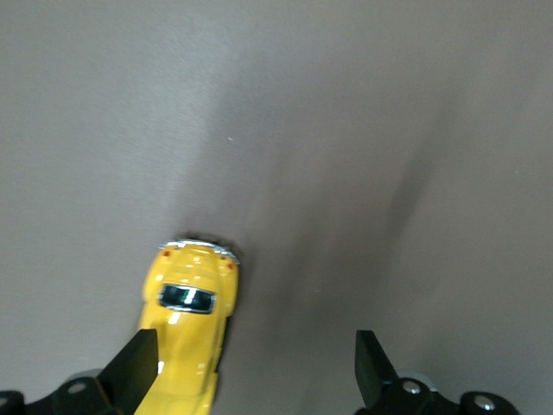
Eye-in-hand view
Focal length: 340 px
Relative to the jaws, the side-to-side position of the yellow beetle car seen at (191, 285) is 1.3 inches to the left.
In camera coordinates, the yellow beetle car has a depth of 6.4 inches.
